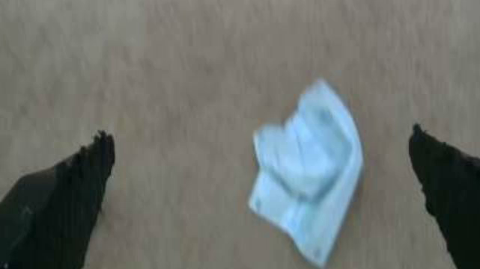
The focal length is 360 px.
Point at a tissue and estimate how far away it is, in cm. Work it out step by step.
Location: (308, 166)
Edge pixels: (253, 148), (356, 187)
Size in pixels = sqrt((356 - 253)^2 + (187 - 148)^2) = 110 px
Physical size: about 10.3 cm
Depth = focal length * physical size / size in pixels = 360 * 10.3 / 110 = 33.7 cm
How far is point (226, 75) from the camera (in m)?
0.400
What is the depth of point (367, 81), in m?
0.365
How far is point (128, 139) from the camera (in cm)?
40.7
